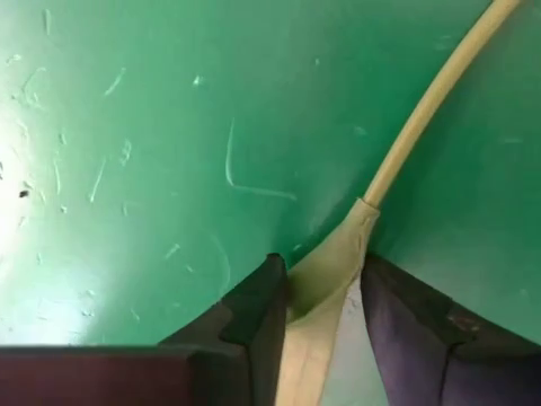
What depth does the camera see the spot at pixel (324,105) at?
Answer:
3.7 in
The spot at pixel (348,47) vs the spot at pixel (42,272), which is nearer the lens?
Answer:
the spot at pixel (348,47)
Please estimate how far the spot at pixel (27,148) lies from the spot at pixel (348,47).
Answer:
4.1 in
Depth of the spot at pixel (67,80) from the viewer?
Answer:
4.3 in
